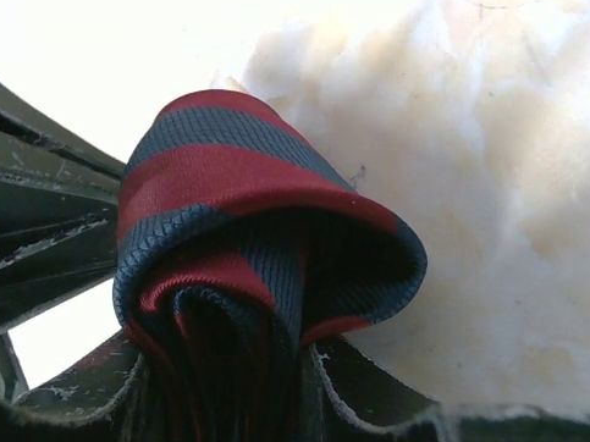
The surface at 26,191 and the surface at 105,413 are 9.3 cm apart.
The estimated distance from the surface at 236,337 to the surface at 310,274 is 2.2 cm.
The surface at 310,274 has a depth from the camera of 10.6 cm.
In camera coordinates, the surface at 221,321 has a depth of 9.4 cm.
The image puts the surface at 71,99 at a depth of 25.3 cm.
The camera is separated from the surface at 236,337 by 9.3 cm.
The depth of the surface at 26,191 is 13.4 cm.
